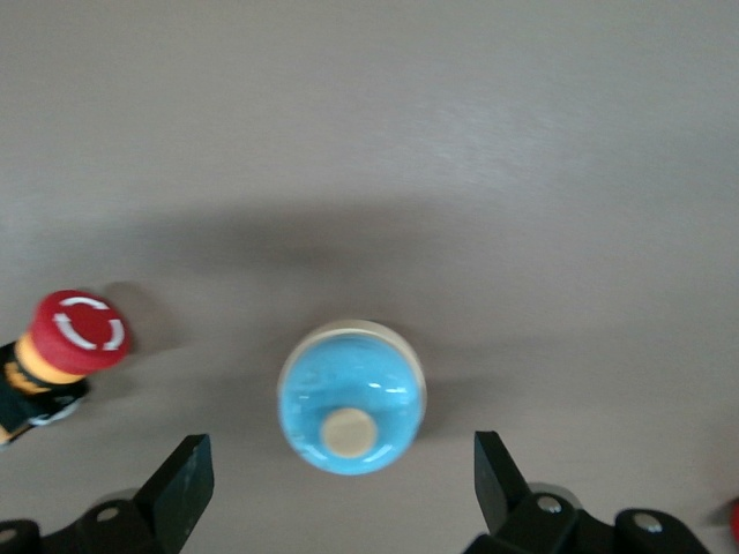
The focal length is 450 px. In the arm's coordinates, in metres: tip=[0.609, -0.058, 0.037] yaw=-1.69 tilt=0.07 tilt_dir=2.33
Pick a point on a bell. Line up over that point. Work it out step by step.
Bell: pixel (350, 395)
Spot straight below the gripper: (344, 430)
Offset right in the image ≈ 0.001 m
Offset up in the image ≈ 0.013 m
Image right, in the arm's axes = (cos(yaw), sin(yaw)) = (cos(-1.69), sin(-1.69)) = (-0.119, -0.993)
Image up, in the arm's axes = (-sin(yaw), cos(yaw)) = (0.993, -0.119)
Move = offset right * image right + offset up * image up = 0.001 * (-0.119, -0.993) + 0.013 * (0.993, -0.119) = (0.013, -0.003) m
Target = tip + move = (0.609, -0.058) + (0.013, -0.003) = (0.622, -0.061) m
Length of the move = sqrt(0.013^2 + (-0.003)^2) = 0.013 m
Lined up already (within 0.02 m)? 0.013 < 0.02, so yes
